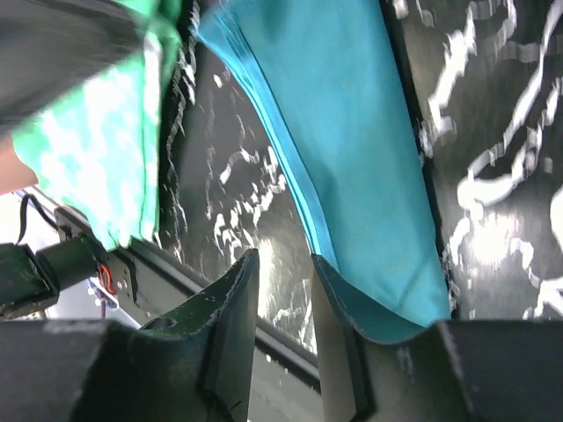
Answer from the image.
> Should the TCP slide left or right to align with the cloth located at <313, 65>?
right
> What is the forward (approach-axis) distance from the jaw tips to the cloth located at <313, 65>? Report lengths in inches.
3.9 inches
